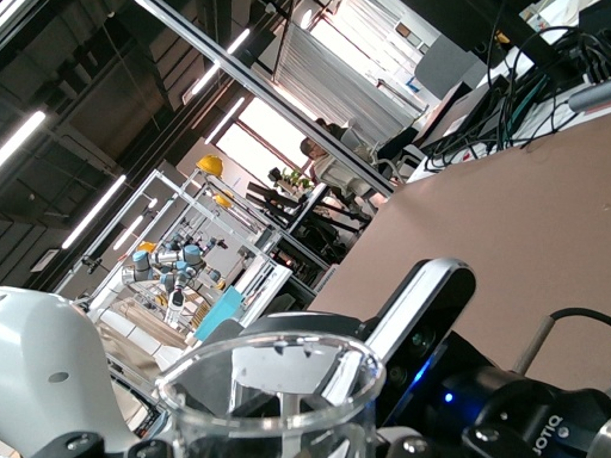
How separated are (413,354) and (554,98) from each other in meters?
0.80

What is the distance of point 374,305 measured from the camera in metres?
0.90

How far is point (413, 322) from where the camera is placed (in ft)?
0.60

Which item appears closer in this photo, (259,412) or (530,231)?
(259,412)

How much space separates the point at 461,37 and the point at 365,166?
1.527 feet

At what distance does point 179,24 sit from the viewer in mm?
1315

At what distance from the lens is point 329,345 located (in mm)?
141

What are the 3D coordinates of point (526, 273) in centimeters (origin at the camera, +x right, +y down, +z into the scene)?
(25.8, 5.2, 52.5)

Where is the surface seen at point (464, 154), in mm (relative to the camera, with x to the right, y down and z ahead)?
(375, -175, 1073)

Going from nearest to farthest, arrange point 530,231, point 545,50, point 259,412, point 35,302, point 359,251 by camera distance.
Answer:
point 259,412
point 35,302
point 530,231
point 545,50
point 359,251

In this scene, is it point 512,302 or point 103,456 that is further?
point 512,302

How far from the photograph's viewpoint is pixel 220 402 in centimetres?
13.1

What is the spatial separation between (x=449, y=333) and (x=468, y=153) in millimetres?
942

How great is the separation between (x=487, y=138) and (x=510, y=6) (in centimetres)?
25.4

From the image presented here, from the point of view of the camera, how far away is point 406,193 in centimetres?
126.9

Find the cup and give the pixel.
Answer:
(267, 418)

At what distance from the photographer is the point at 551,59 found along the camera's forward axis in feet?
2.63

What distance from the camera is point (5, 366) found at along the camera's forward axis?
13.87 inches
